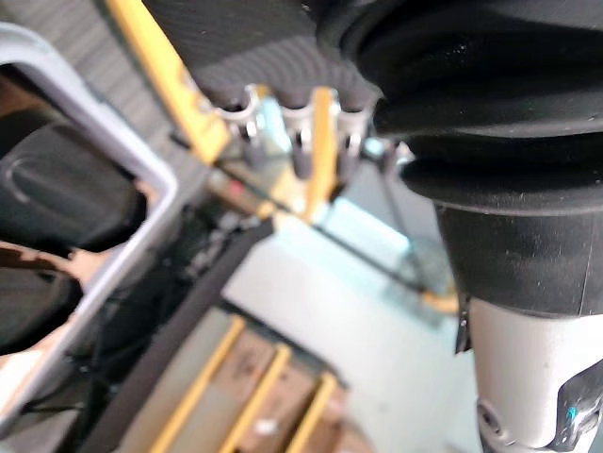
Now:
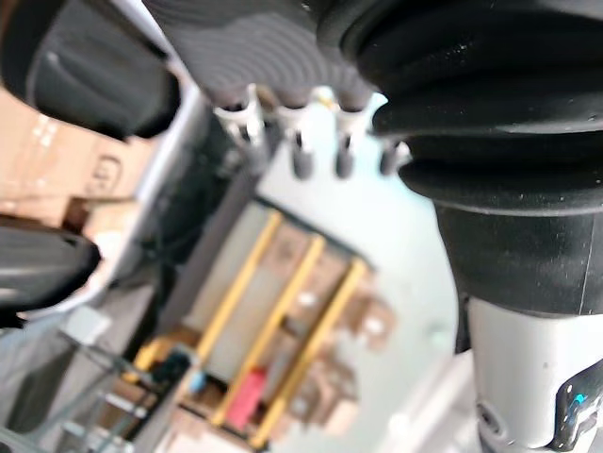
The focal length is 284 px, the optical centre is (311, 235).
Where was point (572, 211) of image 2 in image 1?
on the gripper
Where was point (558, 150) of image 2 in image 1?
on the gripper
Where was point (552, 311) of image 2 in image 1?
on the gripper
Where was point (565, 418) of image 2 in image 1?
moved
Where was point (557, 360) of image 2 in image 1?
on the gripper
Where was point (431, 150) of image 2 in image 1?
on the gripper
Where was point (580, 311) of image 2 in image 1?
on the gripper
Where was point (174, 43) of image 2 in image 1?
on the gripper
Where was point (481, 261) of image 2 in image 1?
on the gripper
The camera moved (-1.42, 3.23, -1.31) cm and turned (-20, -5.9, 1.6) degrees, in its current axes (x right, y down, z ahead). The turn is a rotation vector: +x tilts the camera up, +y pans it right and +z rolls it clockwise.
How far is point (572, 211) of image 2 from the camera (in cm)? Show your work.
Same point in image 1: it moves with the camera, so can't triangulate
Estimated depth ≈ 5.0 cm
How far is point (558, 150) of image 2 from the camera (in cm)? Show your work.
Same point in image 1: it moves with the camera, so can't triangulate
Estimated depth ≈ 4.9 cm
